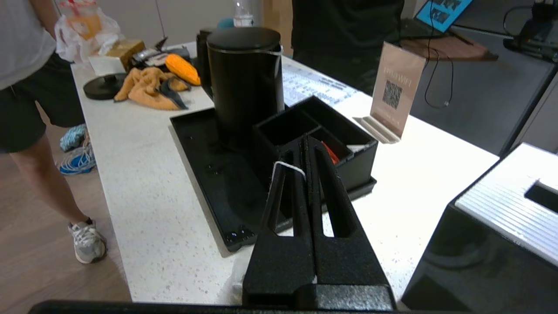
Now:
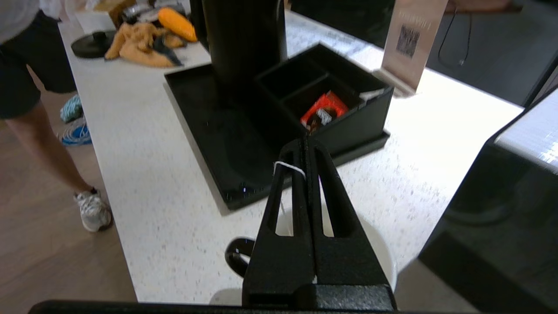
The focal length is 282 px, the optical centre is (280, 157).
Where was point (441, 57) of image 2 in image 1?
[427, 99]
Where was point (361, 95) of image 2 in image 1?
[349, 147]
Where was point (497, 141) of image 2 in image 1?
[457, 203]
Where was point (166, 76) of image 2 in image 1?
[172, 119]
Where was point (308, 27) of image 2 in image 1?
[304, 73]
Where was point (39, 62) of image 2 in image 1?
[48, 98]
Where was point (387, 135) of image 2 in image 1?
[374, 181]
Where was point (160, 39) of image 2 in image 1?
[166, 83]
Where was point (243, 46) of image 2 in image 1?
[245, 98]
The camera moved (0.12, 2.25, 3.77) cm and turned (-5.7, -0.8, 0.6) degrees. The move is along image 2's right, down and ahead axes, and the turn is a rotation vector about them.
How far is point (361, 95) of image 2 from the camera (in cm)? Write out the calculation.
Same point in image 1: (349, 147)
Lens distortion: small
With the camera's turn undone = (349, 147) rotated by (5.7, 0.8, -0.6) degrees = (354, 118)
Parallax in y = 118 − 95 = 23 px
Pixels from centre = 118 − 157 = -39 px
Depth = (focal length × move down − pixels from centre × move ahead) ÷ parallax = (282 × 2.25 − (-39) × 3.77) ÷ 23 = (634.5 − (-147.03)) ÷ 23 = 781.53 ÷ 23 = 34.0 cm
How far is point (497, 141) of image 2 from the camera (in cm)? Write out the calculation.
Same point in image 1: (457, 203)
Lens distortion: small
With the camera's turn undone = (457, 203) rotated by (5.7, 0.8, -0.6) degrees = (461, 173)
Parallax in x = 461 − 497 = -36 px
Pixels from centre = 461 − 280 = 181 px
Depth = (focal length × move right − pixels from centre × move ahead) ÷ parallax = (282 × 0.12 − 181 × 3.77) ÷ (-36) = (33.84 − 682.37) ÷ (-36) = -648.53 ÷ (-36) = 18.0 cm
